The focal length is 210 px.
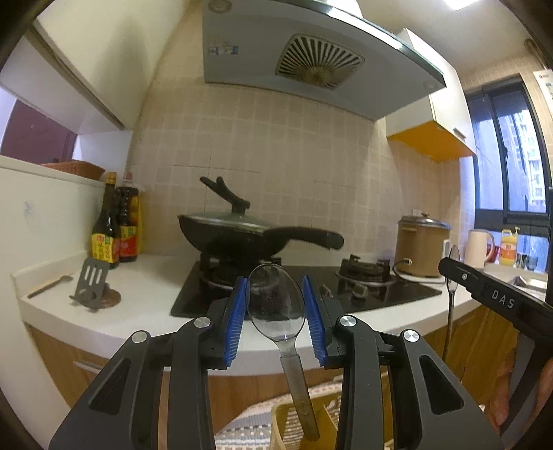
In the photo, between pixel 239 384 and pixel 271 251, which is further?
pixel 271 251

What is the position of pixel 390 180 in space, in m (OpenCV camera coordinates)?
(0.619, -0.271, 1.011)

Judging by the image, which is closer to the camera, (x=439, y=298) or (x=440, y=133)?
(x=439, y=298)

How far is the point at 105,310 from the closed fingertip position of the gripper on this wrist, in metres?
0.340

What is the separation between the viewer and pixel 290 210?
0.886 meters

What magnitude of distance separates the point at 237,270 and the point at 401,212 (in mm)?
976

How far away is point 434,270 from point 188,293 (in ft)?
2.931

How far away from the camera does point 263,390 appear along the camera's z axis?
0.939 ft

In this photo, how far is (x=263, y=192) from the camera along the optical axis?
85.4cm

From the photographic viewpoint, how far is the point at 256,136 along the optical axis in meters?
0.827

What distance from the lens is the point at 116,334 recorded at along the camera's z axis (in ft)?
0.699

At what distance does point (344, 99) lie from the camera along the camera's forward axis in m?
0.858

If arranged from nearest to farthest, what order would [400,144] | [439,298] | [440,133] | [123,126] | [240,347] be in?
[240,347], [439,298], [123,126], [440,133], [400,144]

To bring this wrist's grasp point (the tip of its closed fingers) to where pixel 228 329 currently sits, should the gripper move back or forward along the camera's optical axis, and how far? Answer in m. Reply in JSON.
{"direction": "back", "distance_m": 0.051}

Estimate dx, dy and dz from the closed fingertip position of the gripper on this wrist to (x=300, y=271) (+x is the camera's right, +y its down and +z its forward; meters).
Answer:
(0.086, 0.108, 0.594)

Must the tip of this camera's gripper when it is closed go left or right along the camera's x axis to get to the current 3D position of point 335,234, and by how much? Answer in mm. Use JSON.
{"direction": "right", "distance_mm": 85}

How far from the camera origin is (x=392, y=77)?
582mm

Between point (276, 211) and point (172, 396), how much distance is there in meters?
0.840

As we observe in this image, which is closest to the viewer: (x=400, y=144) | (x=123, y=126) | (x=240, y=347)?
(x=240, y=347)

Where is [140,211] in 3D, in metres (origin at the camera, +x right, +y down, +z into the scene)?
(-0.525, -0.073, 0.704)

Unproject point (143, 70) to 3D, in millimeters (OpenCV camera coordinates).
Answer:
(-550, -662, 563)

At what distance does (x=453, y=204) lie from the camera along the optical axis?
3.350 feet

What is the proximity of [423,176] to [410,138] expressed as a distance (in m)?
0.300

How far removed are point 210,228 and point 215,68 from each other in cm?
69.5

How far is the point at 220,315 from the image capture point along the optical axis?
8.7 centimetres

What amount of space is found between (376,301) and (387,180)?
2.576 ft

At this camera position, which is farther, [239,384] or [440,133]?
[440,133]
